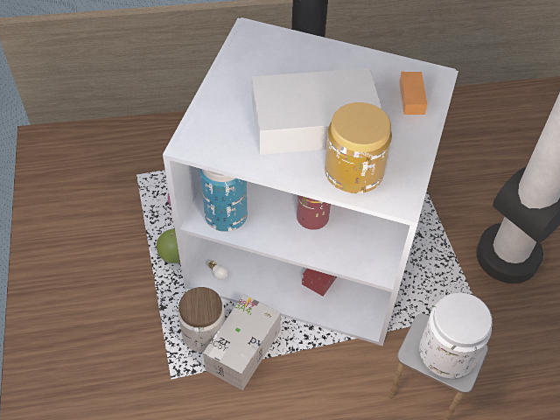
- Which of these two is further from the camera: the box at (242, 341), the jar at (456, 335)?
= box
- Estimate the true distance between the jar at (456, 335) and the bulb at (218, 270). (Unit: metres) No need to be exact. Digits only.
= 0.5
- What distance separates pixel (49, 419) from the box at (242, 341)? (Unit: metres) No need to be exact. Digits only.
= 0.3
